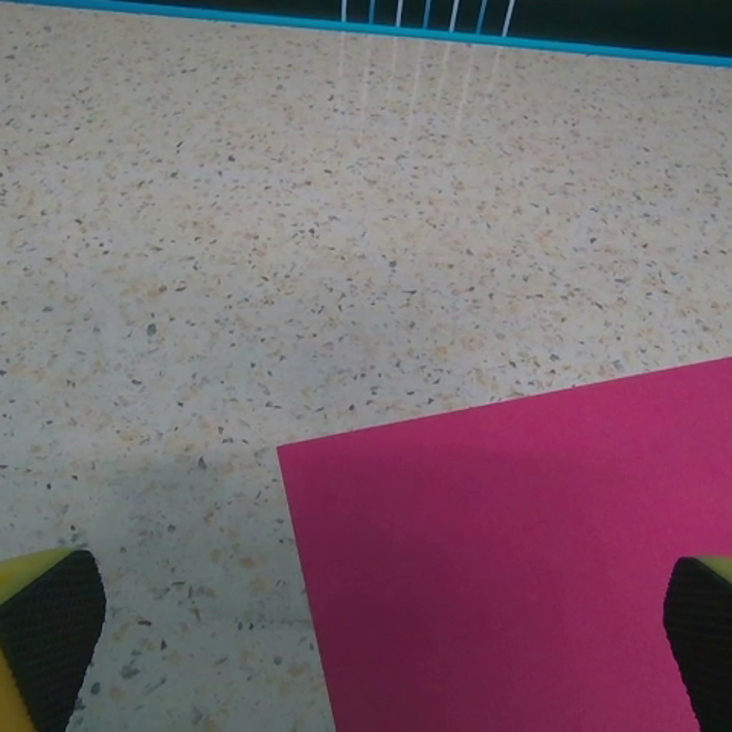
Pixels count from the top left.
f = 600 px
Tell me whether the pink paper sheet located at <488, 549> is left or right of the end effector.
right
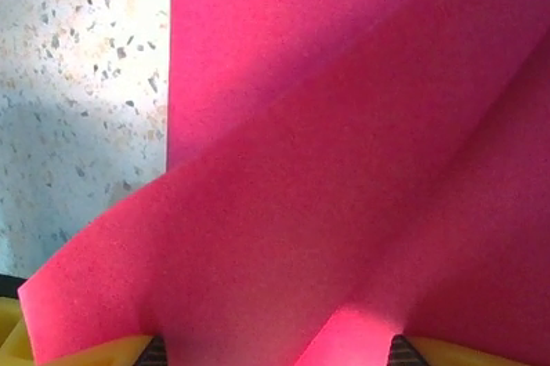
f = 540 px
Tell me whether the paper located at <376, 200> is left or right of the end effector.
right
